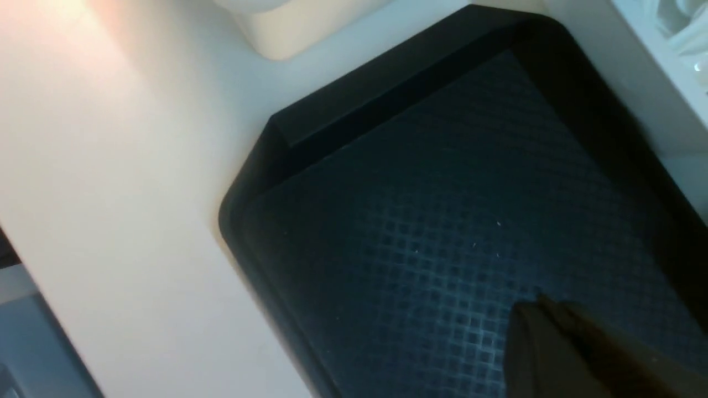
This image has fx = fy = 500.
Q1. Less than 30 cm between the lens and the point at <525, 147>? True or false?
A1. False.

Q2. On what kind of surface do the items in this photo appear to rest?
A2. A smooth, pale surface

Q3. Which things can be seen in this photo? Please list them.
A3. A black tray with a textured base, a pale surface, parts of white objects along the top and right, a bluish-grey object at the lower left, and a dark, blurry shape at the bottom edge are in view.

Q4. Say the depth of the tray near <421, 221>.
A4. 36.7 cm.

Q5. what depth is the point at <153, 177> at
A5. 35.4 cm.

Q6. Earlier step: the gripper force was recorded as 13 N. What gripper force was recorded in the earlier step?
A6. 13 N

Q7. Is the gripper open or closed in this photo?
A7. It cannot be determined, because only a dark, blurry shape is visible at the bottom edge and no distinct jaws can be seen.

